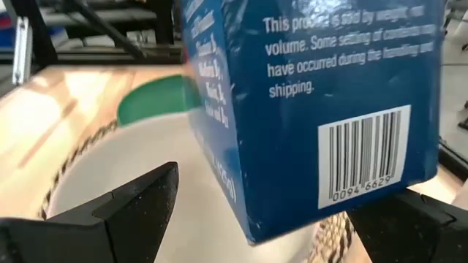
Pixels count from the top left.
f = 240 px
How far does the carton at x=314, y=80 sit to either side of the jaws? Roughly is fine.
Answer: right by 8 millimeters
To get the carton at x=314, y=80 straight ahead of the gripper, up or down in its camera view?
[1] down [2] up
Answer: [2] up
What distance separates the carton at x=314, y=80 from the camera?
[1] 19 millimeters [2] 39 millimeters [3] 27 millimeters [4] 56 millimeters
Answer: [4] 56 millimeters
